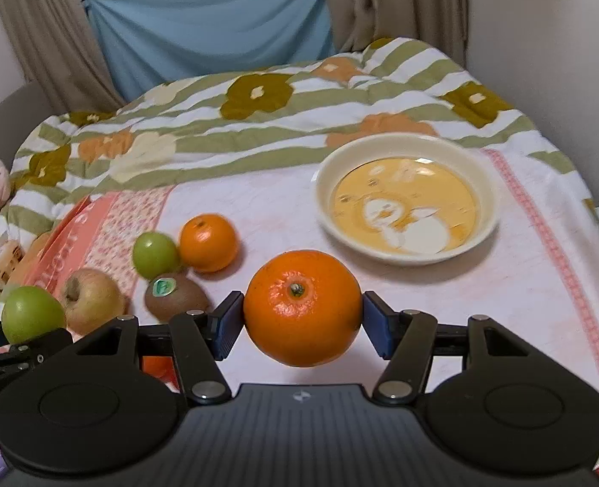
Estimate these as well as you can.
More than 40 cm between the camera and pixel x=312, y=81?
Yes

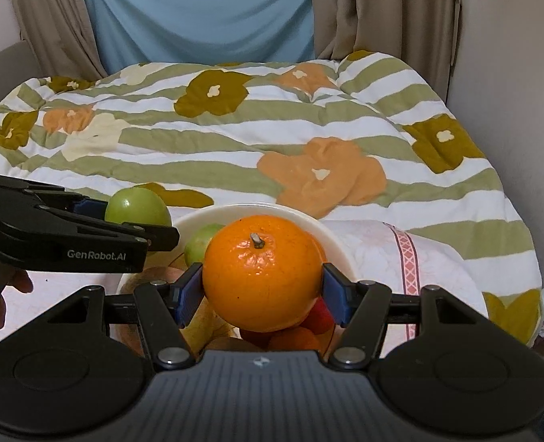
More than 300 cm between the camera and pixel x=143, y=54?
No

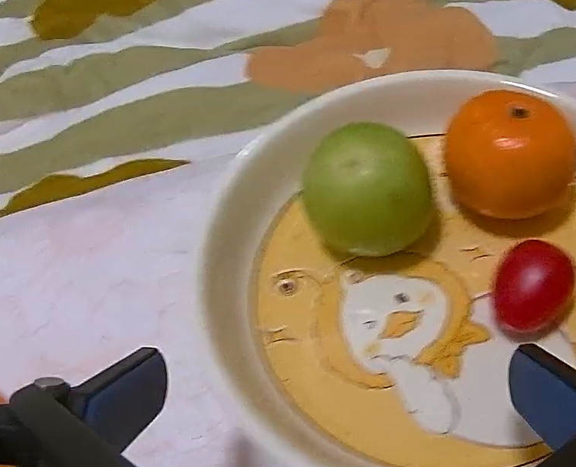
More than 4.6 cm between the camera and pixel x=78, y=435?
Yes

